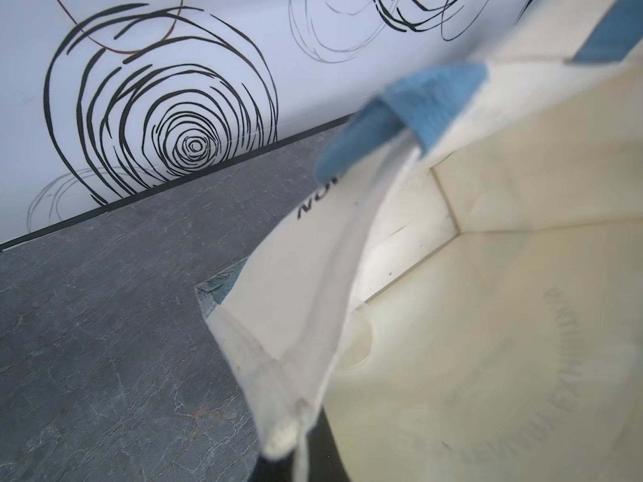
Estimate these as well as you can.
Query: Would the surface at (197, 280) be farther from the viewpoint than the surface at (166, 141)?
Result: no
Query: Let me know the depth of the surface at (28, 227). Roughly is fine. Say it as you would aloud.
Result: three hundred forty-two millimetres
Query: Distance of the surface at (28, 227) relative to the surface at (267, 100)? Roughly is fine. Say it as you would aloud.
Result: three hundred ninety-one millimetres
Query: camera to the surface at (319, 383) distance pls
Roughly is fine. Say it as you would aloud.
Result: seventy-seven millimetres
Query: Estimate the camera's range to the surface at (267, 100). Roughly is fine. Say it as you would aloud.
Result: four hundred thirty-six millimetres
Query: Along the viewing direction, how far away is the surface at (272, 393)? Roughly is fine. Say it as you would aloud.
Result: seventy-eight millimetres
Query: depth from camera for the surface at (287, 387)
Roughly is fine. Say it as you would aloud.
Result: seventy-nine millimetres
